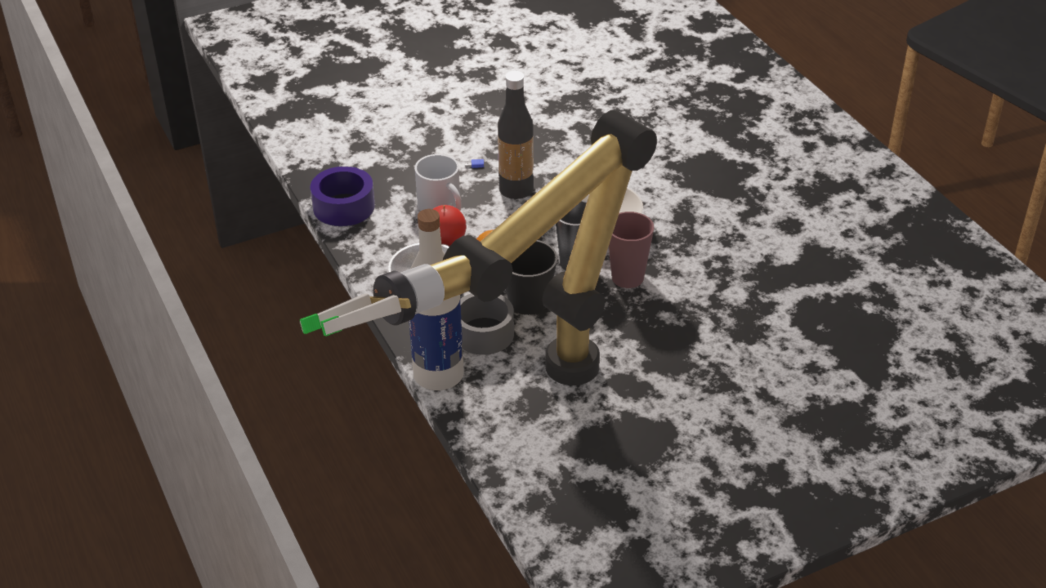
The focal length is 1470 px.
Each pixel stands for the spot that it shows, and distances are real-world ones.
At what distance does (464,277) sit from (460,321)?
0.960 ft

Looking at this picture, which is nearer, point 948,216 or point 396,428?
point 948,216

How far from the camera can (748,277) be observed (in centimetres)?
236.8

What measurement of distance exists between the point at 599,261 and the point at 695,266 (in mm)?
358

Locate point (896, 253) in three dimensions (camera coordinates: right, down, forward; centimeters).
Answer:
(61.4, -6.6, 241.0)

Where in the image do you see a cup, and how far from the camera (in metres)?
[630,248], 2.284 metres

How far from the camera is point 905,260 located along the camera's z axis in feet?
7.866

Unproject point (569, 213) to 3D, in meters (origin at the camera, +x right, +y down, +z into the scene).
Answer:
(0.076, -0.130, 2.363)

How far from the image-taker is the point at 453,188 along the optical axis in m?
2.441

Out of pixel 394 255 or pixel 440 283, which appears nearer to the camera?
pixel 440 283

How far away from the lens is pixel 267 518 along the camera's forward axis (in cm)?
155.2

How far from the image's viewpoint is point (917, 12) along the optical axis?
4143 mm

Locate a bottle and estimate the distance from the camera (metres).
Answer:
(436,322), 2.091 metres

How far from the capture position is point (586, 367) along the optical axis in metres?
2.166

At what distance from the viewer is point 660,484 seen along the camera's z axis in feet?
6.688

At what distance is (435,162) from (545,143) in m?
0.245

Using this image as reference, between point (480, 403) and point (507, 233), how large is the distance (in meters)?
0.365

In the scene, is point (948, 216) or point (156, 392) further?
point (948, 216)

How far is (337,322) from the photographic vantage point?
173.1cm
